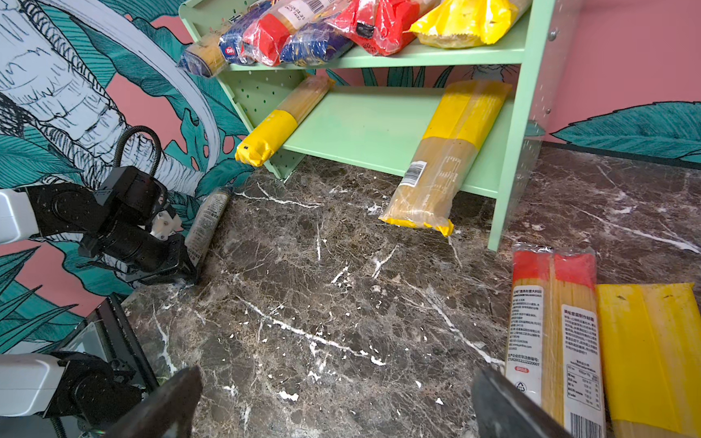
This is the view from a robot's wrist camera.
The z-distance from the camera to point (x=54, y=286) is 53.6 centimetres.
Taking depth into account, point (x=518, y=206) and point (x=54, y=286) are 91.3 centimetres apart.
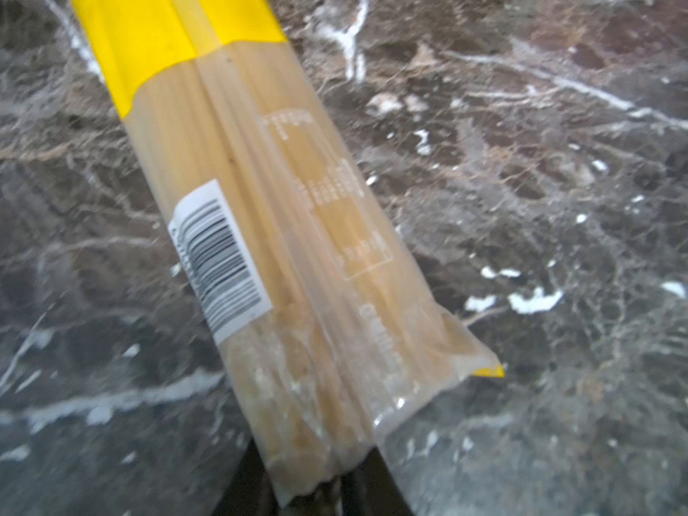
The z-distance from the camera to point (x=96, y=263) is 10.4 centimetres.
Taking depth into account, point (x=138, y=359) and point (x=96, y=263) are 4.0 centimetres apart.
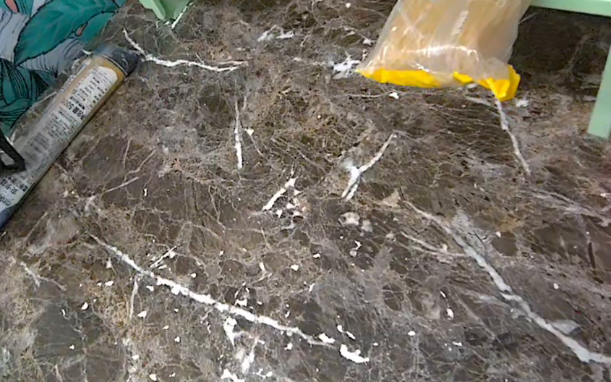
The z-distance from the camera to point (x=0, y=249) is 51.8 centimetres.
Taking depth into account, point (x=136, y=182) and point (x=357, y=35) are 27.4 centimetres apart.
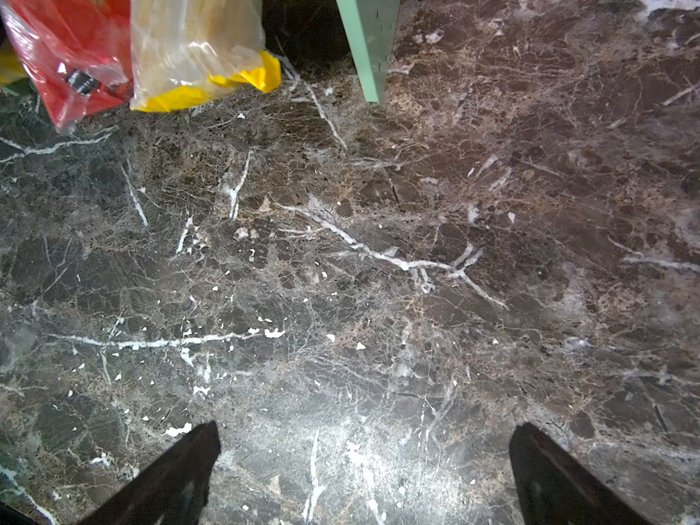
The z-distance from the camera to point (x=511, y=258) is 23.0 centimetres.
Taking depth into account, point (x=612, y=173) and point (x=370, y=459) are 28.6 centimetres apart.
